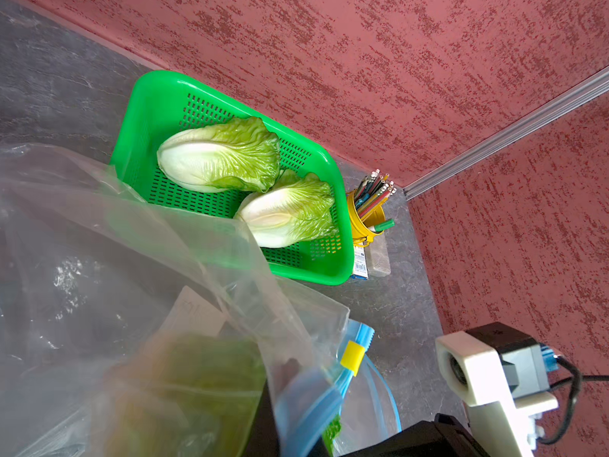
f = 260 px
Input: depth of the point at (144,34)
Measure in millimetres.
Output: 440 millimetres.
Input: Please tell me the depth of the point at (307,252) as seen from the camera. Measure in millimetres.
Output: 518 millimetres.
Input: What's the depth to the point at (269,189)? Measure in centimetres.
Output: 42.3 centimetres.
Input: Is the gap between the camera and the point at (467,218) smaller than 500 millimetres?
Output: No.
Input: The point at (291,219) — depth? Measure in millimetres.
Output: 420 millimetres.
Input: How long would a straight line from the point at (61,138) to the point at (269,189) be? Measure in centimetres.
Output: 29.3 centimetres.
